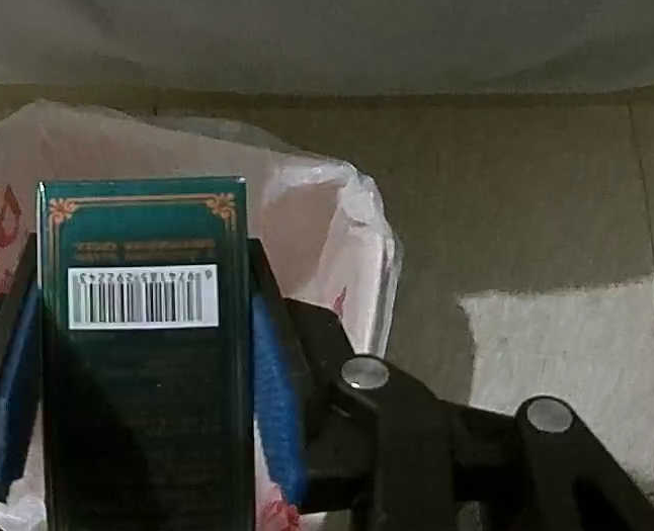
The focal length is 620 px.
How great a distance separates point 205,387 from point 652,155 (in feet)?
2.069

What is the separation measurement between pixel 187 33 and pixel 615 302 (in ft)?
1.576

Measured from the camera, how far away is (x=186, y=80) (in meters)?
0.333

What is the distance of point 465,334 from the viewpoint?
1.781ft

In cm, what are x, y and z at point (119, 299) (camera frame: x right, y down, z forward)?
(-3.3, 0.6, 9.8)

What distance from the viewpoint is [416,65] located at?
33.2cm

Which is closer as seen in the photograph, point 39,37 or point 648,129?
point 39,37

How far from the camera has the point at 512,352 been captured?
546mm

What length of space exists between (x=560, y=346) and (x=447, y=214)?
0.547 ft

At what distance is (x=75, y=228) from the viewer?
0.097 metres

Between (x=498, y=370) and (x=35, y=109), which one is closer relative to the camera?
(x=35, y=109)

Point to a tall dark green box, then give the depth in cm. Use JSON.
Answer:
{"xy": [149, 416], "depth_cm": 9.8}

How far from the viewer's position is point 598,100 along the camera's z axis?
595mm

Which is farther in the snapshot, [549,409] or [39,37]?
[39,37]

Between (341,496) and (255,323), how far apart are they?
3.7 centimetres

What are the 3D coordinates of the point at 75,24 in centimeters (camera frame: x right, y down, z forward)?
(-11.8, -11.4, 26.3)

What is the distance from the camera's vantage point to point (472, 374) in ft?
1.768

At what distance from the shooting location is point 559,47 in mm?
324
